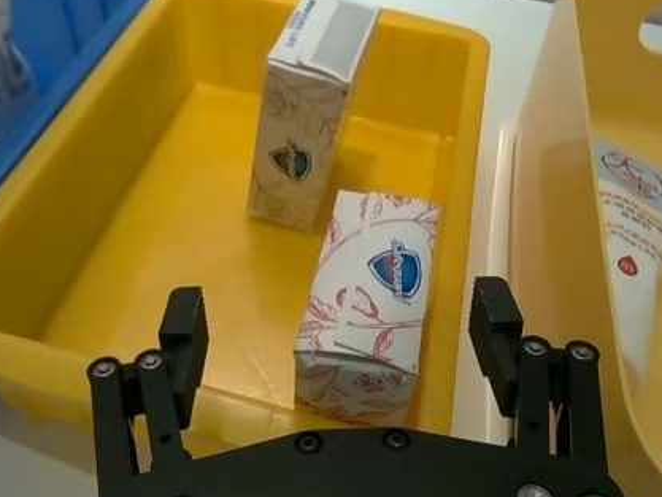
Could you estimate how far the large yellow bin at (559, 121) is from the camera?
25 centimetres.

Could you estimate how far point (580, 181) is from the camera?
21 centimetres.

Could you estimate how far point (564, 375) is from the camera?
15 centimetres.

